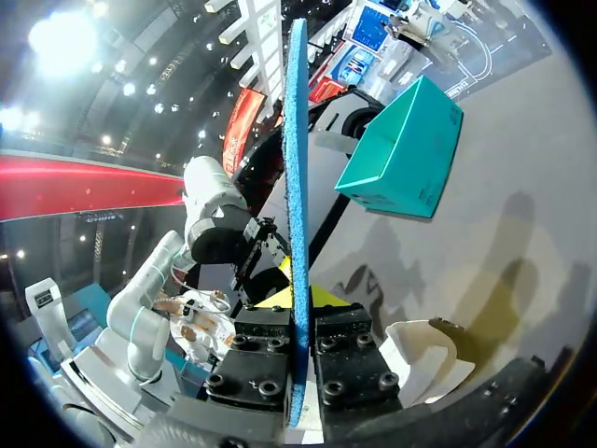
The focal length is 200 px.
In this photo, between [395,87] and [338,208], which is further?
[395,87]

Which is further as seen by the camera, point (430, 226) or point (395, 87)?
point (395, 87)

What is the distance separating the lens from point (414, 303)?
0.852 feet

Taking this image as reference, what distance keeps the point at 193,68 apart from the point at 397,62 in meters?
6.15

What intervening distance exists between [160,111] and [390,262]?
647.6cm

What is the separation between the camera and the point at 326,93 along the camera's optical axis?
6.11 metres

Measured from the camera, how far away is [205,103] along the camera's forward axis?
5.24m

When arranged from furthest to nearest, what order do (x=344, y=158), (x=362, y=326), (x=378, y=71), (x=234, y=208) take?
1. (x=378, y=71)
2. (x=344, y=158)
3. (x=234, y=208)
4. (x=362, y=326)

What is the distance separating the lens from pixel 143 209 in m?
4.89

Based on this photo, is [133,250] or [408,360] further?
[133,250]

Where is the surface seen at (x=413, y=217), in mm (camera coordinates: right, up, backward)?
(245, -4, -391)

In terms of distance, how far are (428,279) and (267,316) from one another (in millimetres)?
291

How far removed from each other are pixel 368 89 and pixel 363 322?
22.962 ft

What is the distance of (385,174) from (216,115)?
7295 millimetres

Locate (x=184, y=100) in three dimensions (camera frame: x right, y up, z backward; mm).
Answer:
(-3641, 3530, -4518)

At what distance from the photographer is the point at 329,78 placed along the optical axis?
19.854 feet

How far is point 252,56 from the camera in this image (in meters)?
5.31

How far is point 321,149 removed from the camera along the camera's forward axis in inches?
100.41

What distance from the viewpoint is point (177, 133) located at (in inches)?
196.26

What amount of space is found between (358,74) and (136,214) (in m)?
8.94

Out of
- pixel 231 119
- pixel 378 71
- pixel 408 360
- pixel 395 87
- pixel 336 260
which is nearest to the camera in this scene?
pixel 408 360

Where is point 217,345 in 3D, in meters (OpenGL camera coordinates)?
(-0.583, -0.894, -1.050)

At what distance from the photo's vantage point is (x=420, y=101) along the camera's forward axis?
305 millimetres
